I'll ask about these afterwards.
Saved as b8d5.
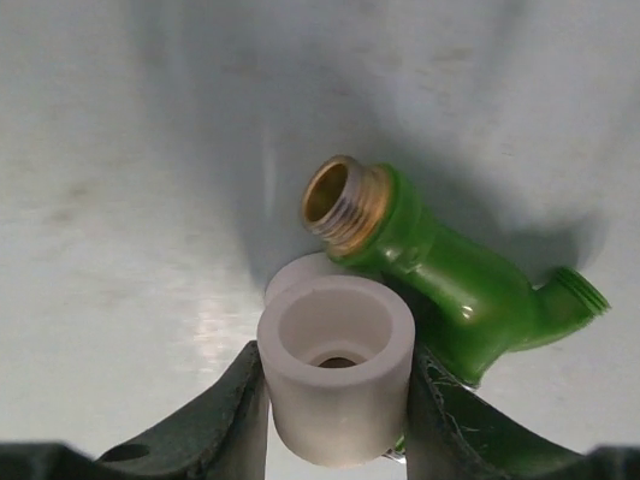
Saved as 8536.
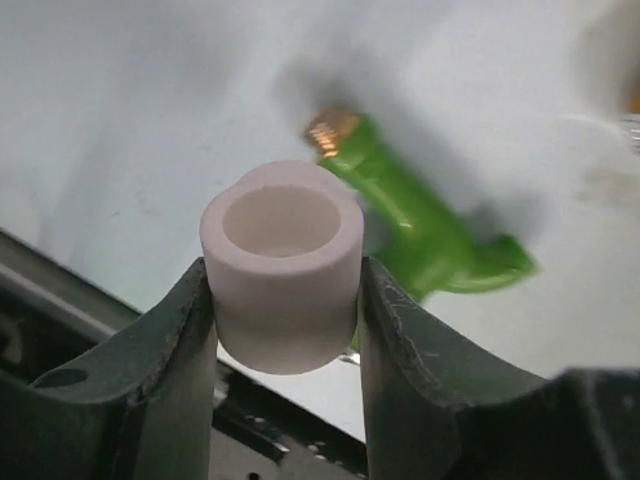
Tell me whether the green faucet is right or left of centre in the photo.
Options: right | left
right
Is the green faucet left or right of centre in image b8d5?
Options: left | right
right
